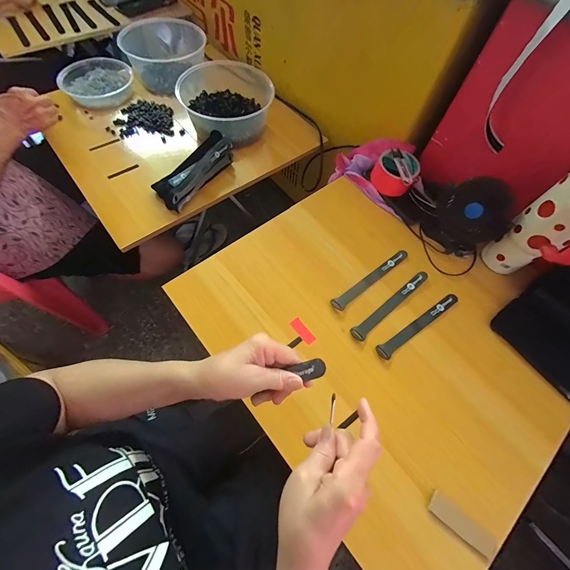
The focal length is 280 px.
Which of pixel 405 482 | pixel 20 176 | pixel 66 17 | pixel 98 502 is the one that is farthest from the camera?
pixel 66 17

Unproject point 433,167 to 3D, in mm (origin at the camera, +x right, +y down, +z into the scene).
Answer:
(335, -263, 619)

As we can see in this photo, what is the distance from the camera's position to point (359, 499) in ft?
0.727

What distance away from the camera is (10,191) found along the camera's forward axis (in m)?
0.648

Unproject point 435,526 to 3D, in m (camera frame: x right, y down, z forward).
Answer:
(0.197, 0.317, 0.361)

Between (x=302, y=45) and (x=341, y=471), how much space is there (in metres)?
1.343

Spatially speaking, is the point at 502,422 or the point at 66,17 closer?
the point at 502,422

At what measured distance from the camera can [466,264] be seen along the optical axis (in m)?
0.543

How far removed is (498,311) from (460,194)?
0.740 ft

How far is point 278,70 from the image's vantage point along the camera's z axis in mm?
1141

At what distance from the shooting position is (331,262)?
20.32 inches

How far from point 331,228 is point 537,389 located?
0.417 meters

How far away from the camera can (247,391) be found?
296mm

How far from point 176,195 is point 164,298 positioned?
0.571 metres

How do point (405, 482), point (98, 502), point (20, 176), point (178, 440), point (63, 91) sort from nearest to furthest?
point (98, 502) < point (405, 482) < point (178, 440) < point (20, 176) < point (63, 91)

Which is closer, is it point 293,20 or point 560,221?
point 560,221

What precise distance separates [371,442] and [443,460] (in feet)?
0.789

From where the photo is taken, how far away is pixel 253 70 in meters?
0.765

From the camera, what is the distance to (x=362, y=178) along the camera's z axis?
61.2 cm

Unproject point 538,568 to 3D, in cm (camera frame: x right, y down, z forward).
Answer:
(65.0, 72.9, 70.7)

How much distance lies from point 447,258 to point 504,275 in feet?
0.366

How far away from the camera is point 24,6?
3.058 feet

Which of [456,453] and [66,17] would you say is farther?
[66,17]
